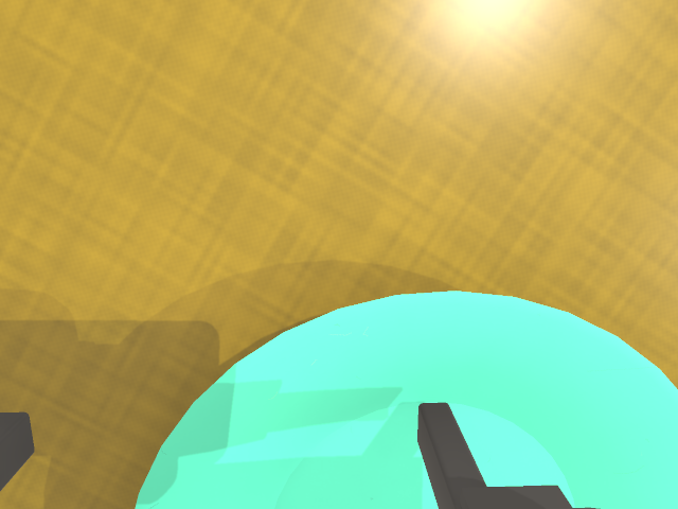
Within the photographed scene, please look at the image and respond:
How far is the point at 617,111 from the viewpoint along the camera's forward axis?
0.13 metres

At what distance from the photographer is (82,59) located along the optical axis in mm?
126

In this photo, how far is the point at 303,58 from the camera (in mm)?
127

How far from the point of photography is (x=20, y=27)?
12.4 centimetres

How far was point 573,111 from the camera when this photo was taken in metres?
0.13

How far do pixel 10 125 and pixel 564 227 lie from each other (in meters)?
0.14

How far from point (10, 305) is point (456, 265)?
11.6 centimetres

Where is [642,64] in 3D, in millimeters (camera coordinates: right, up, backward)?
(75, 47, -130)

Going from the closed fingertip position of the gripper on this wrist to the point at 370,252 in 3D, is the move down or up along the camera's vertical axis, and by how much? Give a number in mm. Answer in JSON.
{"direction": "up", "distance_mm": 43}

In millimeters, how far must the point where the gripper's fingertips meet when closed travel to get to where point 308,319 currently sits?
33

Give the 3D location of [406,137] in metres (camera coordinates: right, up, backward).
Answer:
(0.017, 0.029, -0.132)

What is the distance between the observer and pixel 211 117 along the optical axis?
0.424ft

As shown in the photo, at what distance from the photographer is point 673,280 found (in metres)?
0.14

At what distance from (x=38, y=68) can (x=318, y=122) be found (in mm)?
68

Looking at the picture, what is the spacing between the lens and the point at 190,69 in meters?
0.13

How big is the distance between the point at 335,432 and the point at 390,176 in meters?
0.07

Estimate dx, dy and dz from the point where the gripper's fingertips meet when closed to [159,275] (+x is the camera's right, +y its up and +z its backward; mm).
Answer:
(-19, 37, -6)

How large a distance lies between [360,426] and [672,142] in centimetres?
10.9

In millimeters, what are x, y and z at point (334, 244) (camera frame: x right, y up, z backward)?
(-1, 3, -136)

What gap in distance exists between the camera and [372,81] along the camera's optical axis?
129 millimetres

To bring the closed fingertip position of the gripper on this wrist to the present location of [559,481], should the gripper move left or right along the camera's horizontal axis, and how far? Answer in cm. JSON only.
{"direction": "right", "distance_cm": 8.9}

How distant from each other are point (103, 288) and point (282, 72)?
0.07 meters
